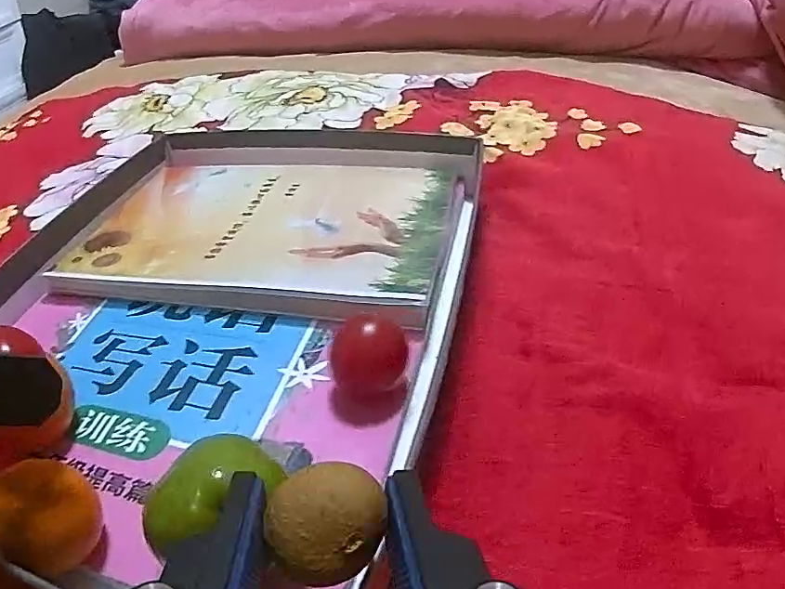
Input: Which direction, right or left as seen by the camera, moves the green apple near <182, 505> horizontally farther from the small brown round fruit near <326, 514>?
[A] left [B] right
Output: A
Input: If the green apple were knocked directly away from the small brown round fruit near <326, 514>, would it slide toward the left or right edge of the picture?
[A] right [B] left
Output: B
